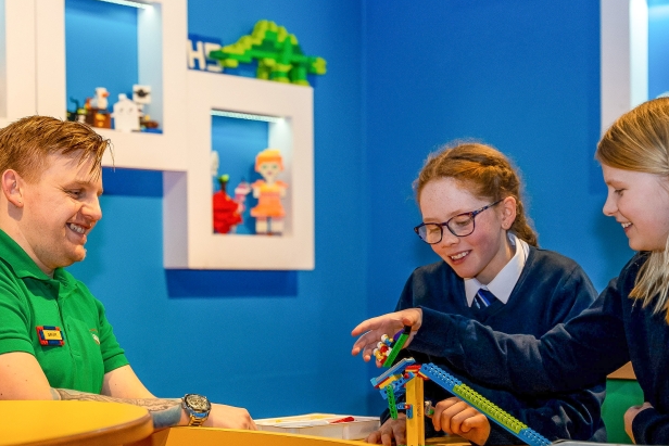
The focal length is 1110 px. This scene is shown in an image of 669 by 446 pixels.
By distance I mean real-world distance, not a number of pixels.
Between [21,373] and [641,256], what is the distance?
1.16 m

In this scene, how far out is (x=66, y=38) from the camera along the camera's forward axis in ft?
11.5

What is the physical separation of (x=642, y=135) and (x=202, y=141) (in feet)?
6.32

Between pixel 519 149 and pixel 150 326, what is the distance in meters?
1.47

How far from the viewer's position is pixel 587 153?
3817mm

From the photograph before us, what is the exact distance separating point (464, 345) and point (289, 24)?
7.61 feet

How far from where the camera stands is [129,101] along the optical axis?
3502 millimetres

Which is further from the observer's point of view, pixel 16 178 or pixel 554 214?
pixel 554 214

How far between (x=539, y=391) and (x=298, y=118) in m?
1.98

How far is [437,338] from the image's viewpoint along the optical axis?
2.20m

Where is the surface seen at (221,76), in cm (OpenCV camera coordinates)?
(-38, -49, 374)

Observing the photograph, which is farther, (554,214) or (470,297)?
(554,214)

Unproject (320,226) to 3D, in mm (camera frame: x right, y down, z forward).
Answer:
(-53, 13, 4339)

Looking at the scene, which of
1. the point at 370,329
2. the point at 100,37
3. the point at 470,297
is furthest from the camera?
the point at 100,37

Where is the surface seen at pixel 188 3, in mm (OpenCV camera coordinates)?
(-506, -760, 3890)

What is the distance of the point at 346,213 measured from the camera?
14.6ft

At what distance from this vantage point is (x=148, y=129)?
139 inches

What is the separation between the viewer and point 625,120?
2.07m

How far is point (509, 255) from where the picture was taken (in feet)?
8.92

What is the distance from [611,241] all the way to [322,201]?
117cm

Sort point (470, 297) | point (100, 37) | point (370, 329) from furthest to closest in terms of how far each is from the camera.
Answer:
point (100, 37), point (470, 297), point (370, 329)

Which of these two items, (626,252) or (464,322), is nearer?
(464,322)

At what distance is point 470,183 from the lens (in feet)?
8.86
